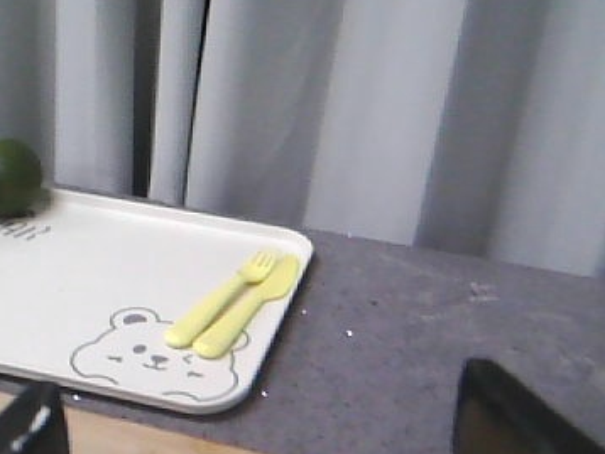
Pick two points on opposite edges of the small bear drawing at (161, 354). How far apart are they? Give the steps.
Real size ~ 10.3 cm
Edges: (96, 338), (236, 373)
Apparent size = sqrt((236 - 96)**2 + (373 - 338)**2) = 144 px
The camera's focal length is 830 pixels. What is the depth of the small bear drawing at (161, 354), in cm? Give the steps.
Distance from the camera = focal length * real size / apparent size = 830 * 10.3 / 144 = 59.4 cm
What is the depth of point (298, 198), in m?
0.82
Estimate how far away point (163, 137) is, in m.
0.79
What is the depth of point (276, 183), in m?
0.82
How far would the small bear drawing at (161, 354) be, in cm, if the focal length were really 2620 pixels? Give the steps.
Distance from the camera = focal length * real size / apparent size = 2620 * 10.3 / 144 = 187.4 cm
